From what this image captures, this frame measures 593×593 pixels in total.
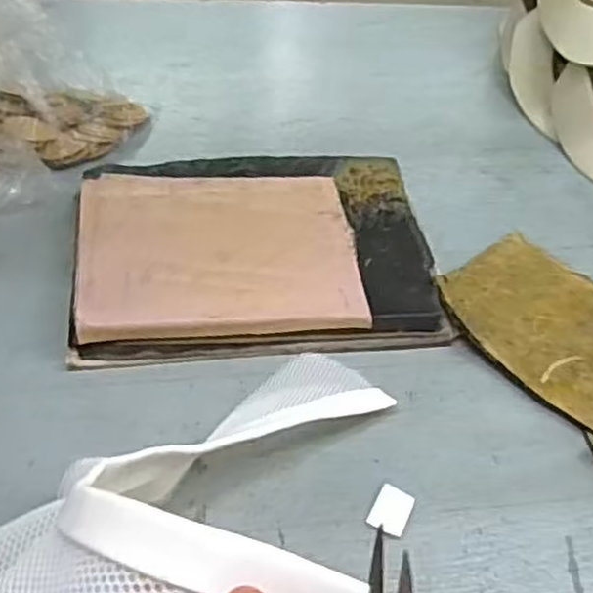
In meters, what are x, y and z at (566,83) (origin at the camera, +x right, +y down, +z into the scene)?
(0.306, -0.242, 0.803)

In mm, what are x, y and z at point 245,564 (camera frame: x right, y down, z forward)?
(-18, 95, 257)

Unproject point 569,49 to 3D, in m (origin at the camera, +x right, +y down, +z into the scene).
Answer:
(0.302, -0.273, 0.782)

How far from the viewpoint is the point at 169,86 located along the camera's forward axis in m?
0.809

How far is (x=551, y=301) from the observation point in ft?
2.068

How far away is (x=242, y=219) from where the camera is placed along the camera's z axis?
61.4cm

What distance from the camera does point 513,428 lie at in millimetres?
544

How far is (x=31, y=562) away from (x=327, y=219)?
1.270ft

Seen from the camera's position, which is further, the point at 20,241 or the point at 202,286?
the point at 20,241

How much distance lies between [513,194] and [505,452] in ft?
1.015

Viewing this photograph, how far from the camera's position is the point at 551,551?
1.596 feet

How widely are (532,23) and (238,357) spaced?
1.852 ft

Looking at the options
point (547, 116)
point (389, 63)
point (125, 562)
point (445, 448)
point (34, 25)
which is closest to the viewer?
point (125, 562)

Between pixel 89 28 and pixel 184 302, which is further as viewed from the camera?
pixel 89 28

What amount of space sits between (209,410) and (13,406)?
0.141m

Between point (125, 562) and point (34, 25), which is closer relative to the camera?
point (125, 562)

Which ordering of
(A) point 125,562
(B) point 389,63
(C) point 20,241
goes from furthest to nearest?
(B) point 389,63 → (C) point 20,241 → (A) point 125,562

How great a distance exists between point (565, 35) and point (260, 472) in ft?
1.946

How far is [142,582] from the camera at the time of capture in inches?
10.47

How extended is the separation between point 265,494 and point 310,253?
199 mm

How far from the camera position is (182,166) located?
25.71 inches

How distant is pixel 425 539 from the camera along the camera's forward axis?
1.588ft

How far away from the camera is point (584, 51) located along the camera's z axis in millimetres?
770
